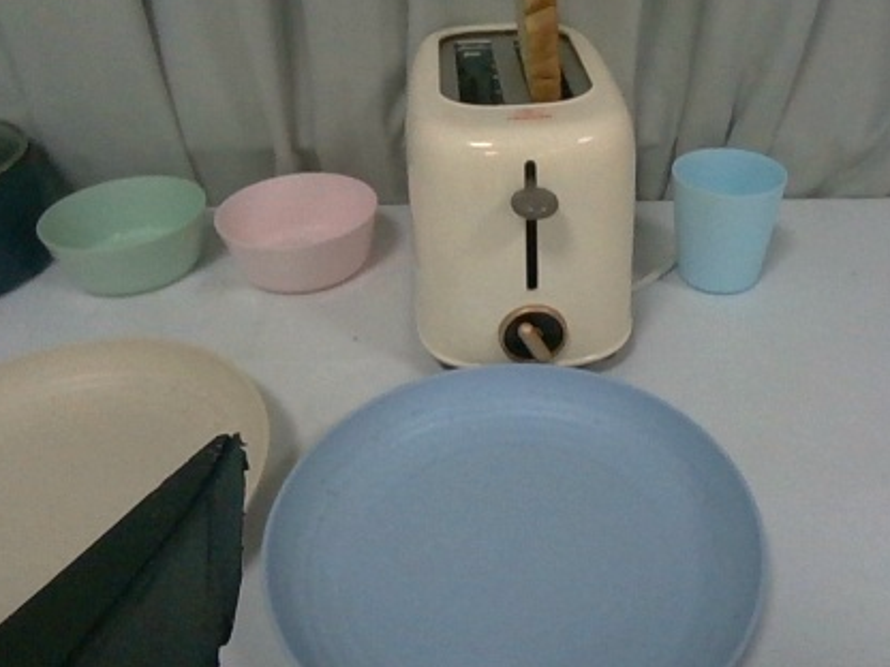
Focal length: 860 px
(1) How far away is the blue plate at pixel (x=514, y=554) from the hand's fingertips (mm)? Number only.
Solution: 331
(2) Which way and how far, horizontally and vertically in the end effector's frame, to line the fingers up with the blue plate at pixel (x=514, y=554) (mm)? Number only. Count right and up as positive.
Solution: 4, -260
